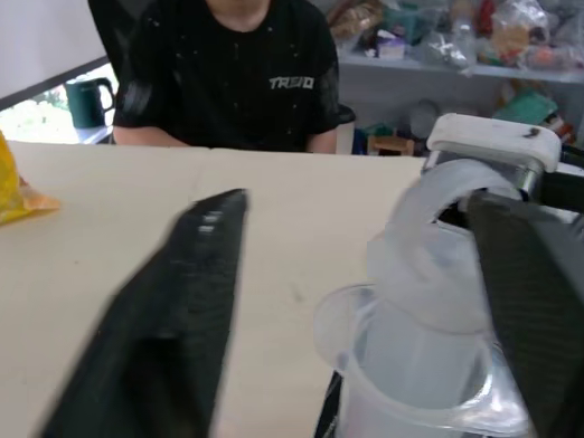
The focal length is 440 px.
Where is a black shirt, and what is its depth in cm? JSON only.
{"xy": [217, 86], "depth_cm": 90.6}
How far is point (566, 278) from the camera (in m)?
0.068
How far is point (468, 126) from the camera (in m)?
0.167
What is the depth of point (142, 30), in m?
0.864
